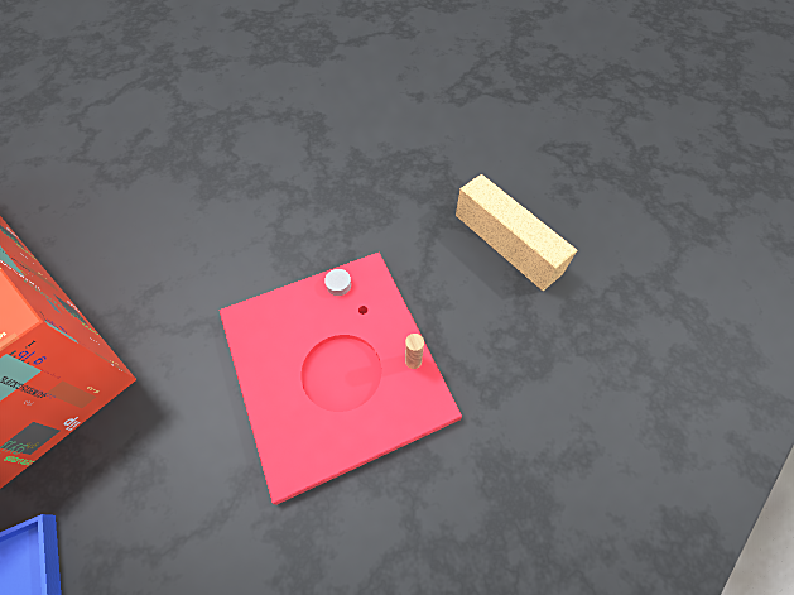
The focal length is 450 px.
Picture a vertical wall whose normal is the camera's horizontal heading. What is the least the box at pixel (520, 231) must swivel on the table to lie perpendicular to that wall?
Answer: about 39°
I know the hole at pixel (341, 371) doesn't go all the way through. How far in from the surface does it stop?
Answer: about 0.6cm
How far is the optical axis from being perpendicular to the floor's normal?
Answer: about 61°
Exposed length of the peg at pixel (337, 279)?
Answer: about 0.7cm
